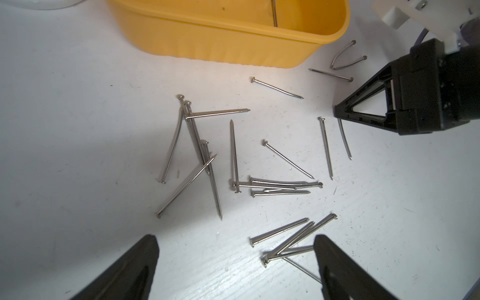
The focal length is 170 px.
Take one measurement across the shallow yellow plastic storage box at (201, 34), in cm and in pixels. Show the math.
Physical size ≈ 20.9 cm
Endpoints: (124, 34), (342, 34)
Apparent size = 342 − 124 = 218 px
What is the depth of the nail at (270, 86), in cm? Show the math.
Physical size ≈ 6.7 cm
Endpoints: (251, 79), (298, 98)
Apparent size = √((298 − 251)² + (98 − 79)²) = 51 px
Distance from the camera = focal length × physical size ÷ apparent size = 170 × 6.7 ÷ 51 = 22.3 cm
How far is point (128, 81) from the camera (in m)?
0.165
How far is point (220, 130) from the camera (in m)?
0.183
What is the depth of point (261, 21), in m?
0.222
